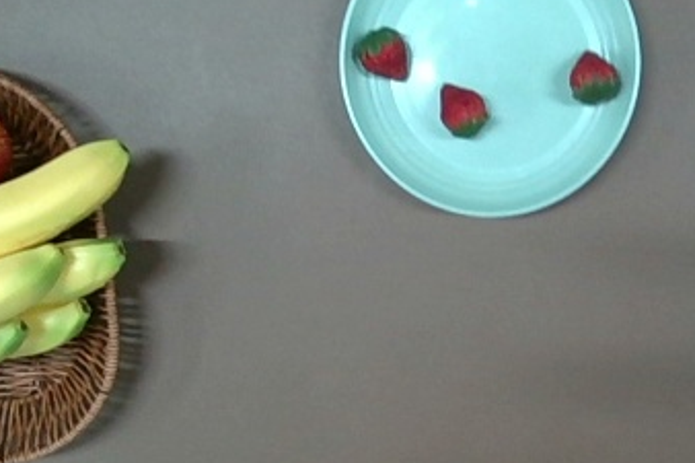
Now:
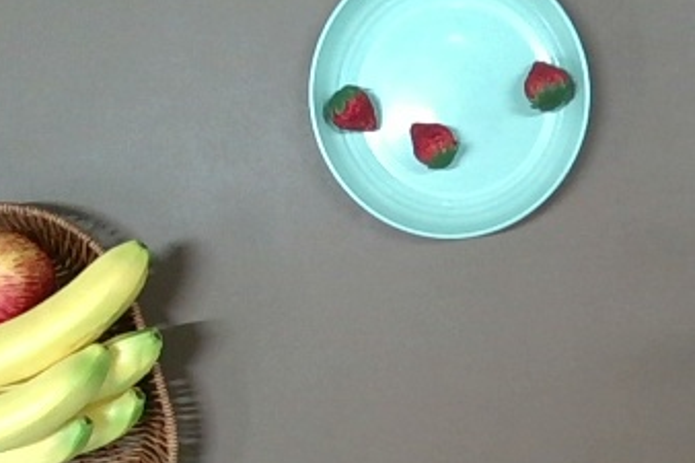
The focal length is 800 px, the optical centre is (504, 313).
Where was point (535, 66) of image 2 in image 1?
[586, 56]
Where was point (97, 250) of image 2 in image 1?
[69, 140]
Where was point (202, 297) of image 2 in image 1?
[174, 215]
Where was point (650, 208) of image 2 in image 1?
[665, 227]
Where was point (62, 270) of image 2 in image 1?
[20, 152]
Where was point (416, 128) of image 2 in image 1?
[448, 90]
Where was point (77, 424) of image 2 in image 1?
[11, 328]
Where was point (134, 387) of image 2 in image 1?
[82, 299]
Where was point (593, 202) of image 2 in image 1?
[609, 208]
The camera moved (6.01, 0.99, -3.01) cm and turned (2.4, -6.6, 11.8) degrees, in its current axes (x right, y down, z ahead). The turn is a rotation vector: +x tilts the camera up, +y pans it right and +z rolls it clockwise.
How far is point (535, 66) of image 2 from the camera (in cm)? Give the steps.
In image 1: (586, 56)
Lens distortion: small
Corrected for the turn = (586, 56) rotated by (-2.4, 6.6, -11.8) degrees = (627, 68)
Disparity in x = 627 - 535 = 92 px
Pixels from centre = 627 - 504 = 123 px
Depth = (focal length · move right - pixels from centre · move ahead) / disparity = (800 · 6.01 - 123 · (-3.01)) / 92 = (4808 - (-370.23)) / 92 = 5178.23 / 92 = 56.3 cm
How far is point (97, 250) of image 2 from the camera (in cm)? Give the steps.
In image 1: (69, 140)
Lens distortion: small
Corrected for the turn = (69, 140) rotated by (-2.4, 6.6, -11.8) degrees = (163, 261)
Disparity in x = 163 - 97 = 66 px
Pixels from centre = 163 - 504 = -341 px
Depth = (focal length · move right - pixels from centre · move ahead) / disparity = (800 · 6.01 - (-341) · (-3.01)) / 66 = (4808 - 1026.41) / 66 = 3781.59 / 66 = 57.3 cm
